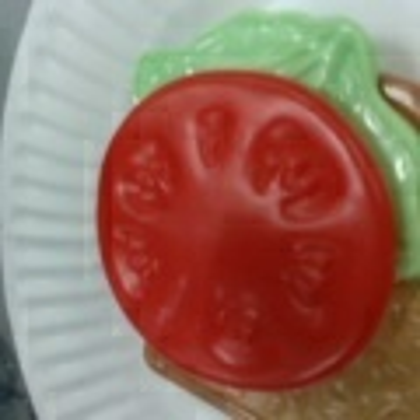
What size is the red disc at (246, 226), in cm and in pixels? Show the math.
Physical span ≈ 6.1 cm
Opposite edges: (246, 75), (246, 386)
Span in the image = 386 − 75 = 311 px
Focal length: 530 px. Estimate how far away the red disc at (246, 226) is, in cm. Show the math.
Distance = focal length × physical span / span in the image = 530 × 6.1 / 311 = 10.4 cm
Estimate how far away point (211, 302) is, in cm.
10.9
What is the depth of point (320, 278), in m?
0.098
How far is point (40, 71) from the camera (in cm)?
13.9
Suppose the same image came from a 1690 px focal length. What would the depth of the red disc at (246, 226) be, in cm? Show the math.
Distance = focal length × physical span / span in the image = 1690 × 6.1 / 311 = 33.1 cm
